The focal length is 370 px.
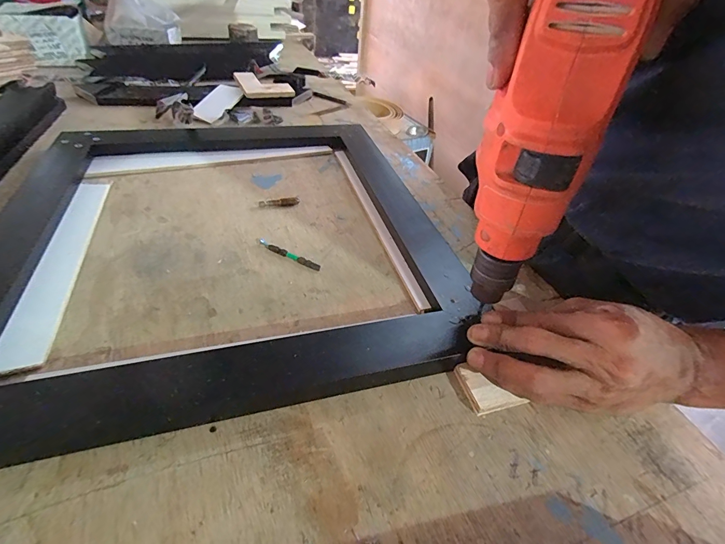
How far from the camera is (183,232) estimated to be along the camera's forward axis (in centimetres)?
39.4

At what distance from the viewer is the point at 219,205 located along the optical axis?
0.441 metres

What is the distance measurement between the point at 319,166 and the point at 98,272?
303mm

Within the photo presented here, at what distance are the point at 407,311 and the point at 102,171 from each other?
419mm

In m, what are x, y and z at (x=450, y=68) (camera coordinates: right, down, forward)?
(0.332, -0.764, 1.400)

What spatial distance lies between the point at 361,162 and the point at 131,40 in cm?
61.8

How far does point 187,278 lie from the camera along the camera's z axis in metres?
0.345

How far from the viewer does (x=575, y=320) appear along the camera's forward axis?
0.251 meters

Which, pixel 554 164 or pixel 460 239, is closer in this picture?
pixel 554 164

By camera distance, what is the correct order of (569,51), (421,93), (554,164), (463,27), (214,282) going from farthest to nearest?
1. (421,93)
2. (463,27)
3. (214,282)
4. (554,164)
5. (569,51)

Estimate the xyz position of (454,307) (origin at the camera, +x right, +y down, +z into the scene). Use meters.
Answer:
(0.077, 0.030, 0.315)

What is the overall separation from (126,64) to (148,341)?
671 millimetres

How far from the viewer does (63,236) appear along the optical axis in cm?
36.4

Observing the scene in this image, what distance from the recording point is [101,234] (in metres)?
0.381

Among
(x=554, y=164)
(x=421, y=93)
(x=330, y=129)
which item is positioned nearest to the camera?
(x=554, y=164)

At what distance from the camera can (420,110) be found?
1.538m

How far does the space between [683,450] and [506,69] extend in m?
0.280

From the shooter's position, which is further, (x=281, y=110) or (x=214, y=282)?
(x=281, y=110)

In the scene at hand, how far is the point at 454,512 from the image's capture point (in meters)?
0.218

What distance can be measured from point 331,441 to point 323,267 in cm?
17.2

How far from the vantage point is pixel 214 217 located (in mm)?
421

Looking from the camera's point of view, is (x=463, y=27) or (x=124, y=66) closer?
(x=124, y=66)

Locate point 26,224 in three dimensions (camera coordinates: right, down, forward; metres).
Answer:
(-0.332, -0.047, 0.368)
